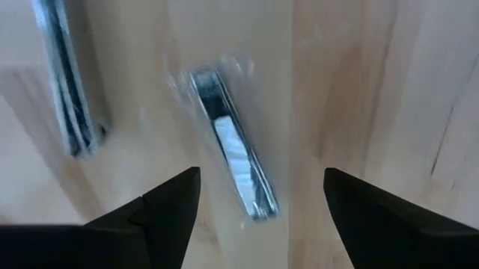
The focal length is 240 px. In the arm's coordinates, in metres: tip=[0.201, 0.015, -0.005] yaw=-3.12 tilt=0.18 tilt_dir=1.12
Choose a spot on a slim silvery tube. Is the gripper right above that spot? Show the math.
Slim silvery tube: at (233, 166)
Where the gripper would land: (264, 167)
Offset right in the image ≈ -0.015 m
Offset up in the image ≈ 0.001 m
Image right, in the arm's axes = (cos(yaw), sin(yaw)) = (cos(-3.12), sin(-3.12)) = (-1.000, -0.022)
Image up, in the arm's axes = (-sin(yaw), cos(yaw)) = (0.022, -1.000)
Move = offset right × image right + offset up × image up = -0.015 × (-1.000, -0.022) + 0.001 × (0.022, -1.000) = (0.015, -0.001) m
Goal = tip + move = (0.201, 0.015) + (0.015, -0.001) = (0.216, 0.014) m
Distance to move = √(0.015² + (-0.001)²) = 0.015 m
Lined up (within 0.02 m)? 0.015 < 0.02, so yes
